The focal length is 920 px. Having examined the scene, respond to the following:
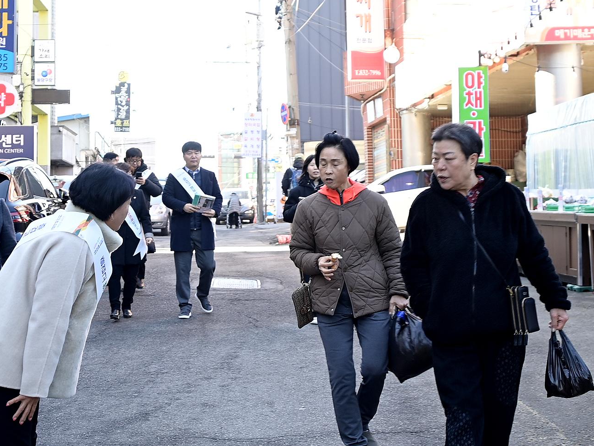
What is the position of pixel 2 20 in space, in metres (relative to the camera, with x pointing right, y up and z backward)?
(-7.71, 5.30, -23.79)

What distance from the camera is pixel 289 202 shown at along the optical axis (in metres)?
10.7

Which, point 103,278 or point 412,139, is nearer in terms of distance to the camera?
point 103,278

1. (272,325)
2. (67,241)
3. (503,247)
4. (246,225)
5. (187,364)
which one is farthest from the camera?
(246,225)

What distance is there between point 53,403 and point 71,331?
3468 millimetres

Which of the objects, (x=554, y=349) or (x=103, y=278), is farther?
(x=554, y=349)

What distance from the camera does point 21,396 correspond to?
322cm

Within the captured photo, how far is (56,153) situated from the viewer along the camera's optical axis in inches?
1809

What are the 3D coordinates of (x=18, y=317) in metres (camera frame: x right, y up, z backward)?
(-1.00, -0.34, -3.22)

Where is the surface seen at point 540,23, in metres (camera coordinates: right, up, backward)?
(4.99, 4.09, -19.93)

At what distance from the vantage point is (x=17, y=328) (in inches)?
127

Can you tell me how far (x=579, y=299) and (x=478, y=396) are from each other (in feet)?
25.6

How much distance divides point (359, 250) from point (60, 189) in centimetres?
1041

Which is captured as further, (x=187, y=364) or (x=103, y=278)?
(x=187, y=364)

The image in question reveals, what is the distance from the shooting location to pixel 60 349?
10.5 feet

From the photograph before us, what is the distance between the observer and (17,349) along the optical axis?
10.6 feet

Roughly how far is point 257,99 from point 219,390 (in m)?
38.8

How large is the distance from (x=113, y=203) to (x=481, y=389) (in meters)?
1.92

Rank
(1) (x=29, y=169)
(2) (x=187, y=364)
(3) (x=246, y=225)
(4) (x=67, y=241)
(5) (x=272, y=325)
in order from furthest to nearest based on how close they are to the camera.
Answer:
(3) (x=246, y=225) → (1) (x=29, y=169) → (5) (x=272, y=325) → (2) (x=187, y=364) → (4) (x=67, y=241)

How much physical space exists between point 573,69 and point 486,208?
17404mm

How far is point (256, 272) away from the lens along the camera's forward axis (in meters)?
16.4

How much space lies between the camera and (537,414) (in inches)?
243

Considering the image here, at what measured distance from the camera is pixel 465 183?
4.28 meters
